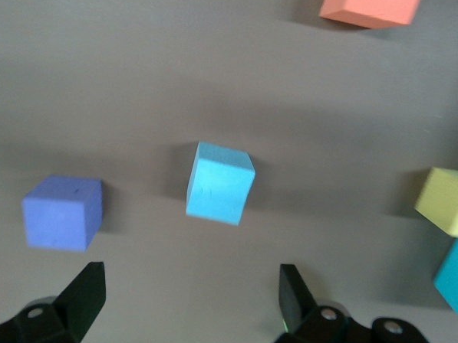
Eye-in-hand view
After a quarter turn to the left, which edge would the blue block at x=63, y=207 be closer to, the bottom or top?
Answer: bottom
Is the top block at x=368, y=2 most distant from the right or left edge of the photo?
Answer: left
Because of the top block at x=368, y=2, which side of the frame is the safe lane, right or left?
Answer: left
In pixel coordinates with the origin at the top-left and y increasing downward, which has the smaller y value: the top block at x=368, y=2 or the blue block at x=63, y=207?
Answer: the top block
